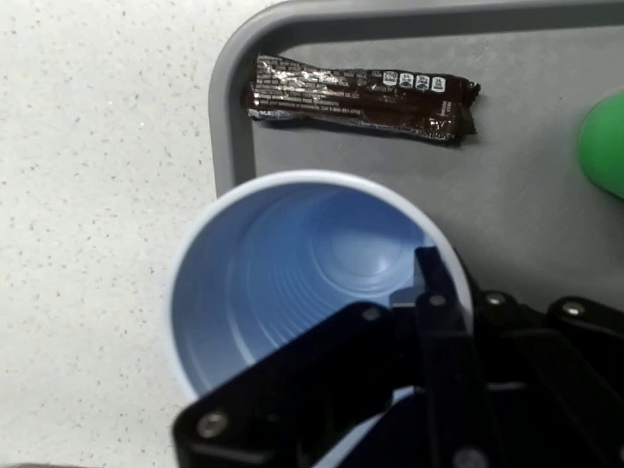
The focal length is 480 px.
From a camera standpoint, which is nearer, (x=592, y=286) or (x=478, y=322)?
(x=478, y=322)

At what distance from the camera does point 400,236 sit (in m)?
0.226

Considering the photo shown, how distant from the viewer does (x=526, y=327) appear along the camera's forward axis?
11.0 centimetres

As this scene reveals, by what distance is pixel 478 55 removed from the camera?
257mm

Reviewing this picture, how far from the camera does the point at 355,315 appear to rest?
119 mm

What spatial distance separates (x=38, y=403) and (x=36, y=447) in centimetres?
3.3

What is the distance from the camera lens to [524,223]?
269 millimetres

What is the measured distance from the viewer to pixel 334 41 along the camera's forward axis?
10.37 inches

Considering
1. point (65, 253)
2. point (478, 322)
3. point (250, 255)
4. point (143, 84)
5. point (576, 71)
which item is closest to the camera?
point (478, 322)

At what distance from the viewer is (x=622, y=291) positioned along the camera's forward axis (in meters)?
0.269

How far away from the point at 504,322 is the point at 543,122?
0.187 m

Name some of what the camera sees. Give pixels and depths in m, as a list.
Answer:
- blue cup [244, 280]: 0.190 m
- tray [530, 175]: 0.265 m

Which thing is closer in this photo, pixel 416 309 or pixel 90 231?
pixel 416 309

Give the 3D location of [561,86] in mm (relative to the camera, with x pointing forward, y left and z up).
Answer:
(255, -139, 82)

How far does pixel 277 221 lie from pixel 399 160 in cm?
10.4

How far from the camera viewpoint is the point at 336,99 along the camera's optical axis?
0.255 meters

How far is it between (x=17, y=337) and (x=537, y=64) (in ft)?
1.170

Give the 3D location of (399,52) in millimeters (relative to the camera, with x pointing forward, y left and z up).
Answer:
(262, -49, 101)
